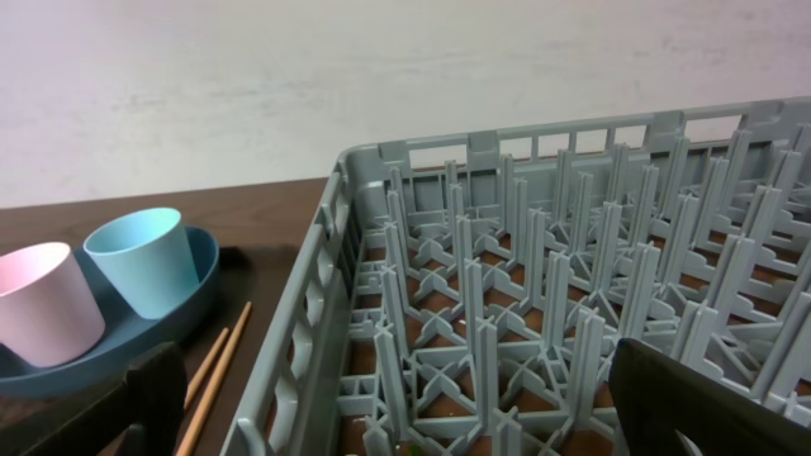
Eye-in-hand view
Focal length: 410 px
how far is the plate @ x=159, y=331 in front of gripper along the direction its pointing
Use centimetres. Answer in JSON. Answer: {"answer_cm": 18.6}
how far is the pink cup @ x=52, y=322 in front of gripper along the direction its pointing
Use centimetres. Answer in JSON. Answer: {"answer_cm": 17.7}
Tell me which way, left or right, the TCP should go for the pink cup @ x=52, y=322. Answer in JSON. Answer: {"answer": "left"}
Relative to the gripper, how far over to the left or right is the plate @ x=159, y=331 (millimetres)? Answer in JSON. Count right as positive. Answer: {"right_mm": -194}
